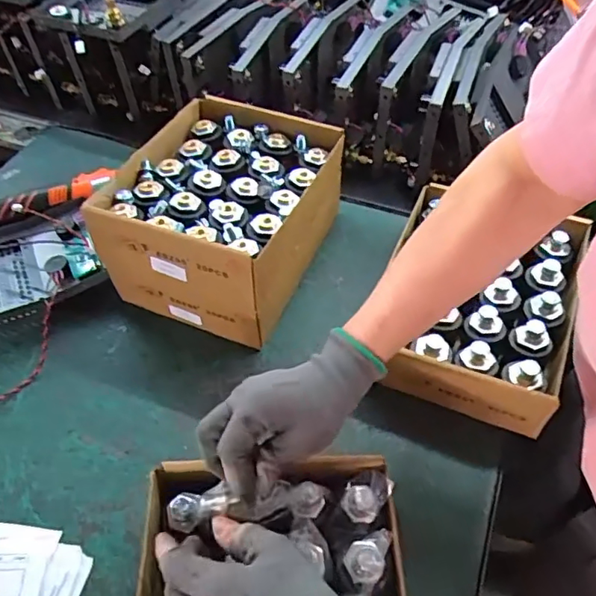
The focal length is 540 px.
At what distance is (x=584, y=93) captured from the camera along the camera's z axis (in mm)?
297

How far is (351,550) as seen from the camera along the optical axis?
1.413 feet

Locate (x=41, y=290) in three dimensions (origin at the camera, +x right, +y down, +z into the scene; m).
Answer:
(-0.305, -0.008, 0.643)

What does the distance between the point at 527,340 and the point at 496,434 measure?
0.323ft

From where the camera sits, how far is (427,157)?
28.13 inches

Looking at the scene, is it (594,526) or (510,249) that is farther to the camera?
(594,526)

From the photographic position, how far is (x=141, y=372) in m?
0.594

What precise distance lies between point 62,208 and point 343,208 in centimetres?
36.9

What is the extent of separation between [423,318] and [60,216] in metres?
0.506

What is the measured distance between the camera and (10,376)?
59.3 cm

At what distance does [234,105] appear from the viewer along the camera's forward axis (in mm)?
664

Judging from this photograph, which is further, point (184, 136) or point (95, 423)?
point (184, 136)

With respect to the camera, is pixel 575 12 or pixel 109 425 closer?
pixel 109 425

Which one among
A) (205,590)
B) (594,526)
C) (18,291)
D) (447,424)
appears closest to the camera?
(205,590)

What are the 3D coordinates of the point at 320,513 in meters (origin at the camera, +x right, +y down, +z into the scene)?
(0.019, 0.176, 0.442)

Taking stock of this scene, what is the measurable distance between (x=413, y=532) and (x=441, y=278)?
0.243 metres

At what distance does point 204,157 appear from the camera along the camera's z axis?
0.635 meters

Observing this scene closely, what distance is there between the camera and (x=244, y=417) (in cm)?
37.3

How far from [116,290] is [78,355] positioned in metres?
0.086

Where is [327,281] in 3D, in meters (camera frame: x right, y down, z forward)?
(0.037, -0.021, 0.677)

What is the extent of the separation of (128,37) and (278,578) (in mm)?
692

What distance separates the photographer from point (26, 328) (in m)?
0.631

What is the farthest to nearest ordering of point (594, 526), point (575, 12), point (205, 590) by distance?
point (575, 12)
point (594, 526)
point (205, 590)
